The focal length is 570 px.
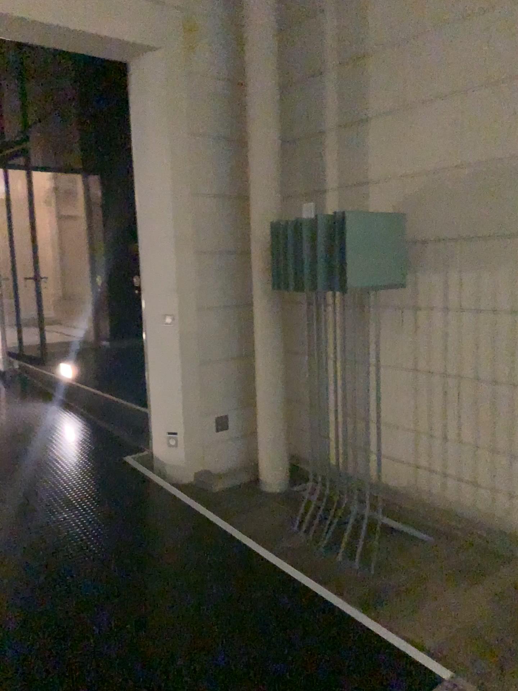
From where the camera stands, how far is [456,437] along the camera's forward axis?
11.3 ft

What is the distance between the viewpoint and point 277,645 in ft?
7.50

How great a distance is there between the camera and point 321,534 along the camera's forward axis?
3.26 m

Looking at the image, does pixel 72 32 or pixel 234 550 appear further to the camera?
pixel 72 32

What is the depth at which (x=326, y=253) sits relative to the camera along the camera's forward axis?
10.1ft

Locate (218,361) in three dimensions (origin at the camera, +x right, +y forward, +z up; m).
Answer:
(-0.30, 4.30, -0.18)

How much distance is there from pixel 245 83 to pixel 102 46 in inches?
40.8

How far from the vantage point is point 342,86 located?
3.84 meters

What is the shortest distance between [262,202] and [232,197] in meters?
0.52

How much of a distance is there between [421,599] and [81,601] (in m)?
1.54

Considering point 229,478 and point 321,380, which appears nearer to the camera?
point 321,380

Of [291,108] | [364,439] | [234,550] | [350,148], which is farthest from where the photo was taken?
[291,108]

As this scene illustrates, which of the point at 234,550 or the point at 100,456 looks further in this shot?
the point at 100,456

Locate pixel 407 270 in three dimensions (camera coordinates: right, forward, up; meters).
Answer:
(0.92, 3.52, 0.42)

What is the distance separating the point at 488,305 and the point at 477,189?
640mm

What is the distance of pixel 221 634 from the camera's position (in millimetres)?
2344

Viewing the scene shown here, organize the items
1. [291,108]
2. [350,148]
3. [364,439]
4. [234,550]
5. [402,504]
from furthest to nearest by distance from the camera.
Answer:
[291,108], [350,148], [402,504], [364,439], [234,550]

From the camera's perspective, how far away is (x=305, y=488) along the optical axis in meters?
3.68

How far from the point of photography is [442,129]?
130 inches

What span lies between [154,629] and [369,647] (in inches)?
34.6

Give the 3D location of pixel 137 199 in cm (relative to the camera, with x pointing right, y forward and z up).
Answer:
(-82, 390, 94)

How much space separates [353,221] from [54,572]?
7.48ft

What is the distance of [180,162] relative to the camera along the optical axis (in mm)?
3984
